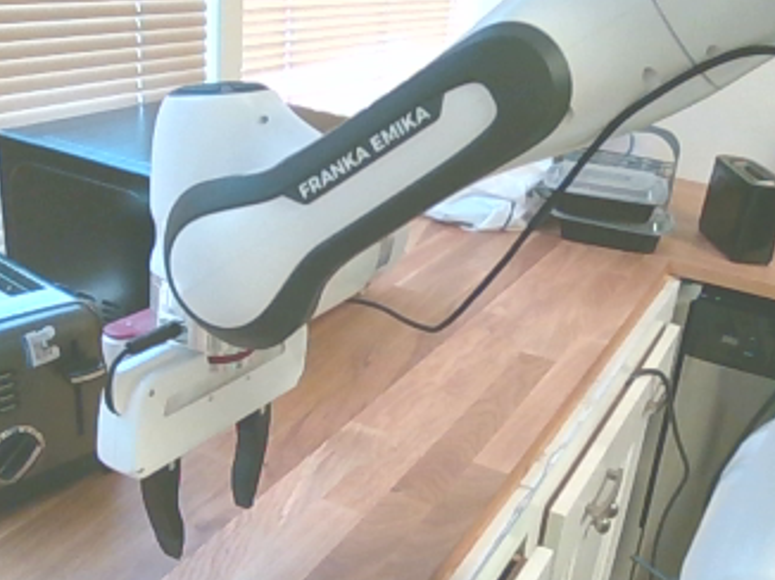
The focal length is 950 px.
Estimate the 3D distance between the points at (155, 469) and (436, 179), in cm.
32.9
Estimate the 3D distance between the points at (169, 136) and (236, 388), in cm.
19.9
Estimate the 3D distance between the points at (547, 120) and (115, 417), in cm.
35.0
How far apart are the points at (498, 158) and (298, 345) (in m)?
0.344
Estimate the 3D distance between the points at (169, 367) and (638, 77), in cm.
35.8
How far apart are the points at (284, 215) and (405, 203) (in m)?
0.067
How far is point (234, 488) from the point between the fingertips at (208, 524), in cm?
4.2
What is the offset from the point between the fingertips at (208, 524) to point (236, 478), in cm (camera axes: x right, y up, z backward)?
1.8, 3.3, -2.5
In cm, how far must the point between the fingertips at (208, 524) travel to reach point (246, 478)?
4.8
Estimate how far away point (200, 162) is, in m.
0.602
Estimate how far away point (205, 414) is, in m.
0.689
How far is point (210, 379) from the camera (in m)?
0.686
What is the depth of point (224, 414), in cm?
71.0
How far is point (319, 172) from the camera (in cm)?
49.0
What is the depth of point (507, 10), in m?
0.468
